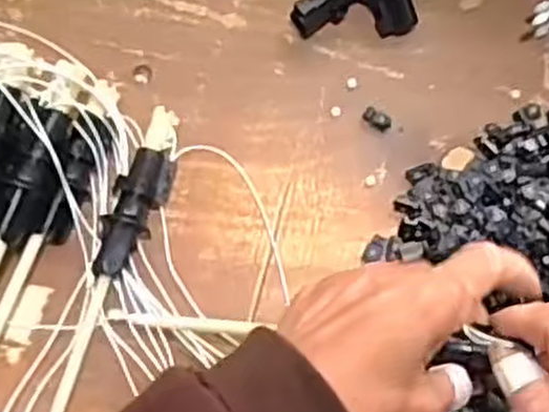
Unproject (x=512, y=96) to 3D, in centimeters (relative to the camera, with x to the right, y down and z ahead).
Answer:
(13.1, -6.0, 44.2)

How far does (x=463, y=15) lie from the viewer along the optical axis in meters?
0.46

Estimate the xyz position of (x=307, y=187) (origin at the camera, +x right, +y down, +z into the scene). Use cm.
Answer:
(1.8, -1.0, 43.5)

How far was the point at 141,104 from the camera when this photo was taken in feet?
1.45

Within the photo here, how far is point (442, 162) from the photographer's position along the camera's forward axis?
0.43 metres

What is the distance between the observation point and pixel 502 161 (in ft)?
1.41

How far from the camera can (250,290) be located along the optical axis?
16.52 inches

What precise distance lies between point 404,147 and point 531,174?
68mm

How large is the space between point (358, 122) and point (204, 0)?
0.372 ft

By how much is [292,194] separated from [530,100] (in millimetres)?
141

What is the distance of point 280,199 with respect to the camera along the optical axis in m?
0.43

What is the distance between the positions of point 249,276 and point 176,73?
0.12 meters

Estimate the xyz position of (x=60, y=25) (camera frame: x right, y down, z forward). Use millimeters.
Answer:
(-118, -100, 462)

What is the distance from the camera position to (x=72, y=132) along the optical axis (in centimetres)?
41.9

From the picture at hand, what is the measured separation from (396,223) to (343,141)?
0.174 feet

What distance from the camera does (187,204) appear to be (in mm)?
433

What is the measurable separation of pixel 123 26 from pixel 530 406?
0.963 ft

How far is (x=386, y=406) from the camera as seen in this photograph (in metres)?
0.30
